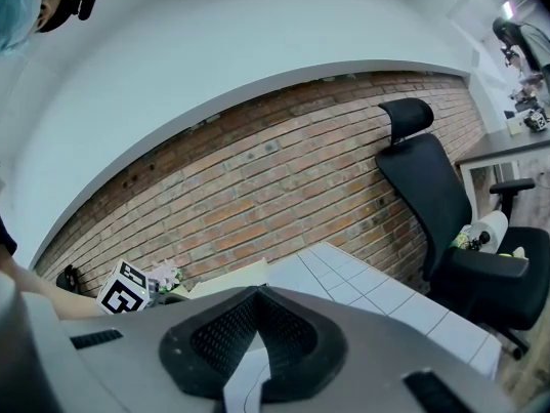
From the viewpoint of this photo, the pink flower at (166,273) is 52.4 cm away.
